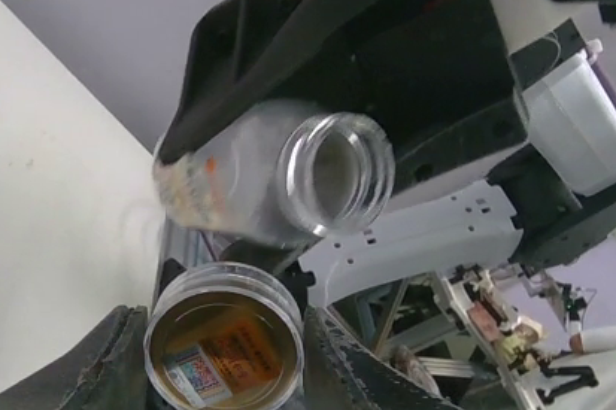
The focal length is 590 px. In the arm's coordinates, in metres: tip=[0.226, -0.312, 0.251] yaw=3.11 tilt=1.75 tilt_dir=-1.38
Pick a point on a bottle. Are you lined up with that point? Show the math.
Bottle: pixel (296, 175)
Spot straight below the gripper: (226, 319)
Gap right in the image ~ -0.001 m
Gap up in the image ~ 0.045 m
Image right, in the arm's axes = (cos(yaw), sin(yaw)) = (cos(3.11), sin(3.11)) = (-1.000, 0.032)
Image up, in the arm's axes = (-sin(yaw), cos(yaw)) = (-0.032, -1.000)
Move = gap right * image right + gap up * image up = -0.001 * (-1.000, 0.032) + 0.045 * (-0.032, -1.000) = (0.000, -0.045) m
Target = tip + move = (0.226, -0.312) + (0.000, -0.045) = (0.226, -0.357) m
Distance to move = sqrt(0.000**2 + (-0.045)**2) = 0.045 m
Lined up (within 0.02 m)? 0.045 >= 0.02, so no
